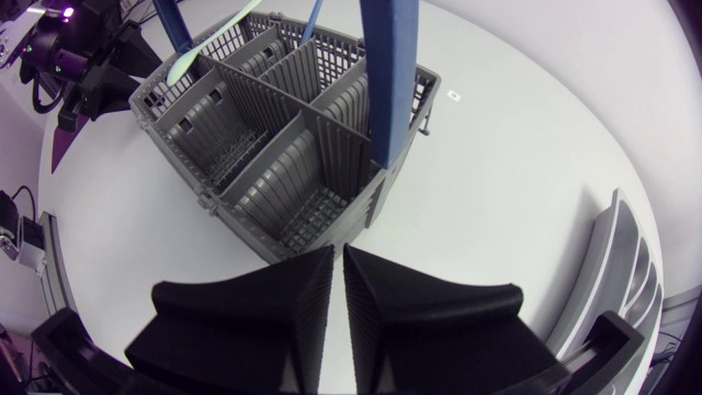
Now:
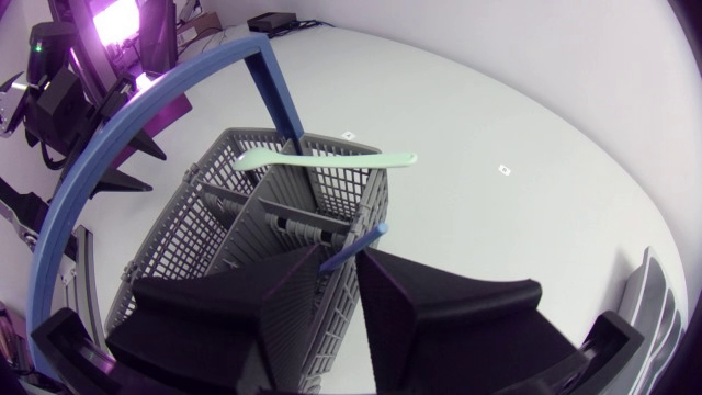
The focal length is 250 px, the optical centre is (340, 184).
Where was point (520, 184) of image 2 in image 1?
[474, 112]
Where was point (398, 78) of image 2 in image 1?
[344, 11]
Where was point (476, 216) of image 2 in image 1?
[424, 143]
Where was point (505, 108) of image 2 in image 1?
[458, 39]
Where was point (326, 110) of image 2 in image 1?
hidden
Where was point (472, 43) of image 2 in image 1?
out of view
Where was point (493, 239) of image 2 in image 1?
[443, 166]
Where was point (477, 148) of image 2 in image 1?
hidden
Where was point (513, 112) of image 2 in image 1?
[468, 43]
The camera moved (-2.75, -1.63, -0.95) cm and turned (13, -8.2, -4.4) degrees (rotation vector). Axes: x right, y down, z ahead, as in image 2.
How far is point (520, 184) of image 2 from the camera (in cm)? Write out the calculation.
Same point in image 1: (474, 112)
Lens distortion: too large to triangulate
Estimated depth ≈ 27.7 cm
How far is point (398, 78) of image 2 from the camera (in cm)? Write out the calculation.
Same point in image 1: (344, 11)
Lens distortion: too large to triangulate
Estimated depth ≈ 46.5 cm
